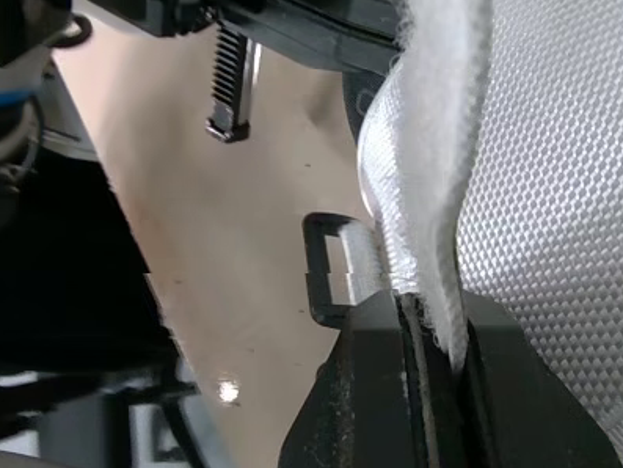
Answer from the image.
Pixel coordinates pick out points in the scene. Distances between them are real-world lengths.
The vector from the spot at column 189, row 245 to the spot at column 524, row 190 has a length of 0.202 m.
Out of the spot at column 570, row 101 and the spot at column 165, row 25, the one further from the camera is the spot at column 165, row 25.
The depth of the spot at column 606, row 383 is 0.084 m.
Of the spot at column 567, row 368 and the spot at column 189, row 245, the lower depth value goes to the spot at column 567, row 368.
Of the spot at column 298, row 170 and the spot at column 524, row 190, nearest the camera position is the spot at column 524, row 190.
